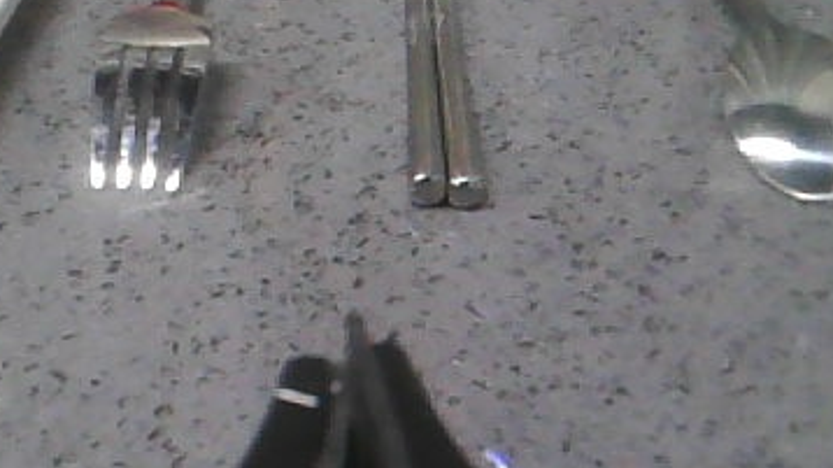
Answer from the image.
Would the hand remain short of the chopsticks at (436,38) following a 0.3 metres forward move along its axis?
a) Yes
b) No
b
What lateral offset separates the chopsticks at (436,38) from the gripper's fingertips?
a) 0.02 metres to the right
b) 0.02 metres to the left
a
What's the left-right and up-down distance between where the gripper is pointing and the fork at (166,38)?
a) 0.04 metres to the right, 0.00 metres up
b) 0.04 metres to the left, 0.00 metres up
b
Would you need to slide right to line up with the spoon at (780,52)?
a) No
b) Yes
b
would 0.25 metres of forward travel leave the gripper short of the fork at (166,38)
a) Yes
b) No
b
